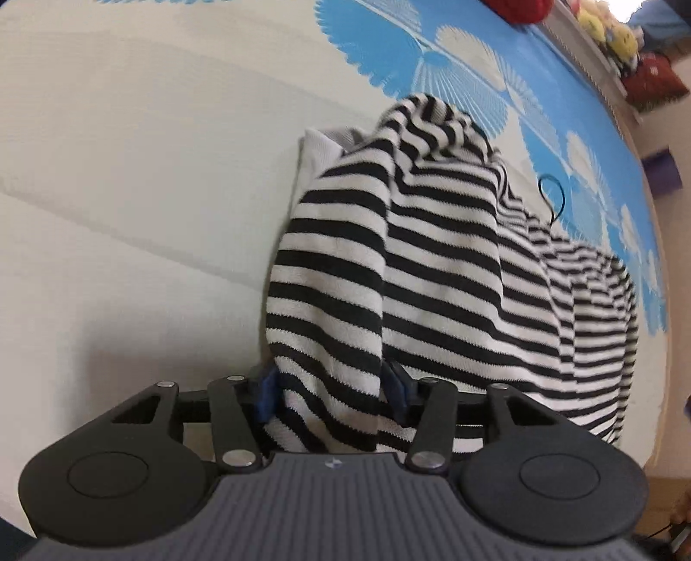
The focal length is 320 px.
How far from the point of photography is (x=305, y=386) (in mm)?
125

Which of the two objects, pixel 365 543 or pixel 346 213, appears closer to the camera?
pixel 365 543

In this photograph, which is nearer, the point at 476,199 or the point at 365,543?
the point at 365,543

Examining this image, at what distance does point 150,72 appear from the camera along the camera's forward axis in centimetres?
14.4

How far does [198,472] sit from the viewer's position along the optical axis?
2.05 inches

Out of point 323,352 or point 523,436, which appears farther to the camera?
point 323,352

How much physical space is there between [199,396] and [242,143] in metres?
0.14

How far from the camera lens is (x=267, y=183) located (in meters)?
0.17

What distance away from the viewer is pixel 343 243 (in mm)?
131

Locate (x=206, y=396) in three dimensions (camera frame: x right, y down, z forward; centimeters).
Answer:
(-4.1, 3.3, 8.9)

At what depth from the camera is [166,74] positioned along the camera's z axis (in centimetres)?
14.9

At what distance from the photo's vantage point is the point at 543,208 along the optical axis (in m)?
0.31

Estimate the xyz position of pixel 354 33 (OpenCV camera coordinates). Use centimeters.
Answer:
(1.4, -23.3, 22.5)

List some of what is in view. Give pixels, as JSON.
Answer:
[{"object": "black-and-white striped knit garment", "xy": [432, 258]}]

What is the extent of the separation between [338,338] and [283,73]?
183mm

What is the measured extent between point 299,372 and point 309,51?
22.8cm

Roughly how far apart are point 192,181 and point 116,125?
6.4cm

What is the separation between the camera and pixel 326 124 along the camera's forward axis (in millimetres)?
192
